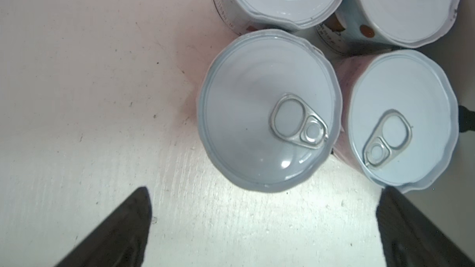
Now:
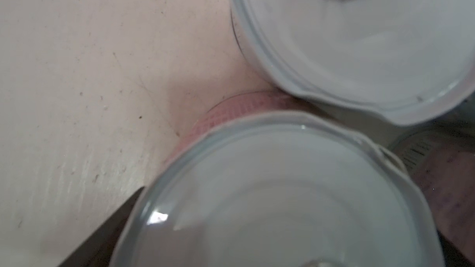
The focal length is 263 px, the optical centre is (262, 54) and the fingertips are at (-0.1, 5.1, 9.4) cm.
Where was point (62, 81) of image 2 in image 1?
[102, 43]
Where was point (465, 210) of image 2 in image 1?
[344, 78]
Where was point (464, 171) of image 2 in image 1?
[346, 64]
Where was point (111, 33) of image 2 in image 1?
[133, 10]
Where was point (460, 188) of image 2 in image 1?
[344, 71]
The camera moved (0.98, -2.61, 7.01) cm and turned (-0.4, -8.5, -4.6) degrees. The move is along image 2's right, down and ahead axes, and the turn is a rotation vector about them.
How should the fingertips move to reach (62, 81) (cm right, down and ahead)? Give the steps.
Same point in image 1: (102, 43)
Lens distortion: small
With the camera's turn undone = (102, 43) rotated by (0.4, 8.5, 4.6) degrees = (153, 32)
Parallax in x = 153 - 62 = 91 px
Pixels from centre = 153 - 262 = -109 px
Depth = (focal length * move right - pixels from centre * move ahead) / parallax = (263 * 0.98 - (-109) * 7.01) / 91 = (257.74 - (-764.09)) / 91 = 1021.83 / 91 = 11.2 cm
Right of the camera = (x - centre x) * depth / focal length = (62 - 262) * 11.2 / 263 = -8.5 cm
Down from the camera = (y - centre y) * depth / focal length = (81 - 54) * 11.2 / 263 = 1.1 cm
From the fingertips = (right, down, depth) - fingertips = (-8.5, 1.1, 11.2) - (-0.1, 5.1, 9.4) = (-8.4, -4.0, 1.8) cm
Would closing now pinch that exact spot? no
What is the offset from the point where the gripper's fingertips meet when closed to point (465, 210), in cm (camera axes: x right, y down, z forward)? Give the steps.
Same point in image 1: (344, 78)
Lens distortion: small
With the camera's turn undone = (344, 78) rotated by (0.4, 8.5, 4.6) degrees = (387, 86)
Parallax in y = 86 - 210 = -124 px
Pixels from centre = 86 - 54 = 32 px
Depth = (focal length * move down - pixels from centre * move ahead) / parallax = (263 * (-2.61) - 32 * 7.01) / (-124) = (-686.43 - 224.32) / (-124) = -910.75 / (-124) = 7.3 cm
Right of the camera ~ 5.7 cm
Down from the camera ~ 4.1 cm
From the fingertips = (right, down, depth) - fingertips = (5.7, 4.1, 7.3) - (-0.1, 5.1, 9.4) = (5.8, -1.0, -2.1) cm
Would closing now pinch that exact spot? no
